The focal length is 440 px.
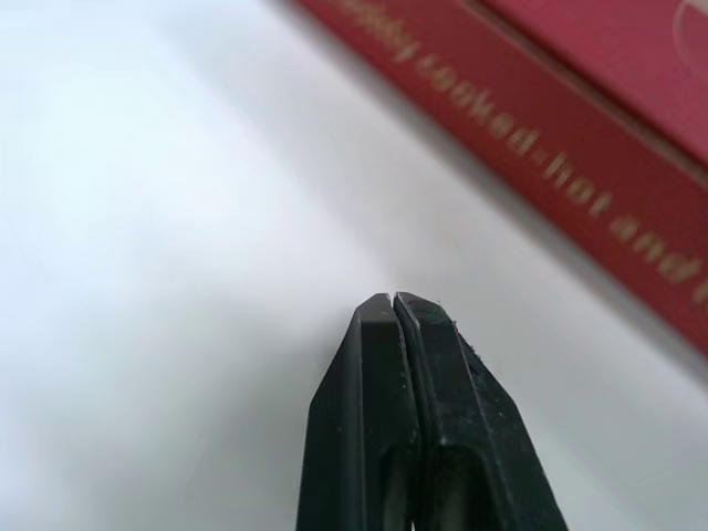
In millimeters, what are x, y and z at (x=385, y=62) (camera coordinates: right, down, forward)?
(9, -62, 132)

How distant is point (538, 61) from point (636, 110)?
2.3 centimetres

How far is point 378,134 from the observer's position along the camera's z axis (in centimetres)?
13.2

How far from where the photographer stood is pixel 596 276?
11.8 centimetres

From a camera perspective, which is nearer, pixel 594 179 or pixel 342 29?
pixel 594 179

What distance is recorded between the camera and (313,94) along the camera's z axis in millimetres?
136

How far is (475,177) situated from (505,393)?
78 millimetres

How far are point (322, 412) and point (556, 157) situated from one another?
8.5 centimetres

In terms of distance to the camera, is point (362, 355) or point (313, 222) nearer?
point (362, 355)

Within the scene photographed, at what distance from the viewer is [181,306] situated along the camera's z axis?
103mm

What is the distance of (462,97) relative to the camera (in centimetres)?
11.8

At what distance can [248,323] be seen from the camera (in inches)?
4.06

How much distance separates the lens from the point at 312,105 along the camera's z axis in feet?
0.440

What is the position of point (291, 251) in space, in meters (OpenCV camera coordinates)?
(-0.017, -0.004, 0.113)

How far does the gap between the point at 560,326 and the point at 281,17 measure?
0.132m

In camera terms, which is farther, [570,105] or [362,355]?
[570,105]

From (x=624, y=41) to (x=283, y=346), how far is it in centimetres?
10.2

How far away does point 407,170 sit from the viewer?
0.128 meters

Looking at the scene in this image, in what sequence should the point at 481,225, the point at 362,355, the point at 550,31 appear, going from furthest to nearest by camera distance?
the point at 481,225 → the point at 550,31 → the point at 362,355

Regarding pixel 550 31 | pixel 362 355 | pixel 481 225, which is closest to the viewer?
pixel 362 355

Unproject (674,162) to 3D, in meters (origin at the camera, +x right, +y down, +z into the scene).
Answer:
(0.064, -0.021, 0.087)

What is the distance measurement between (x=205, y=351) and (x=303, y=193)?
0.162 feet

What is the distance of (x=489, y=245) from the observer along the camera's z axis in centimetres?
12.1
